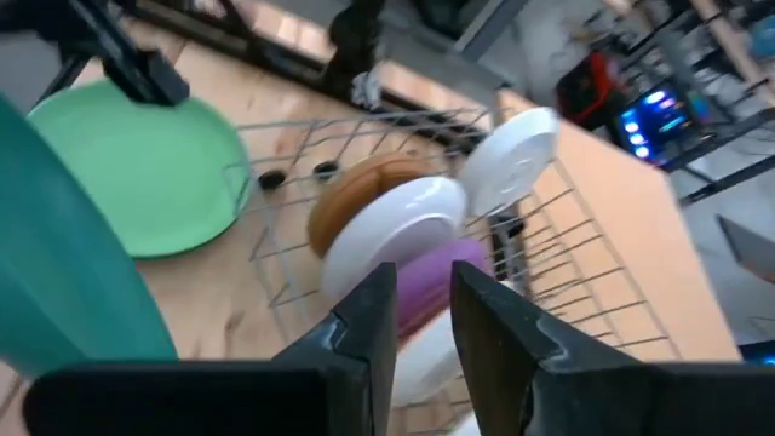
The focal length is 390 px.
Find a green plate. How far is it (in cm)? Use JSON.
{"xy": [154, 158], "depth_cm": 53.0}
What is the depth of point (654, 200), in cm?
120.2
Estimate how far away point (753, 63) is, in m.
2.63
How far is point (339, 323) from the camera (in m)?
0.07
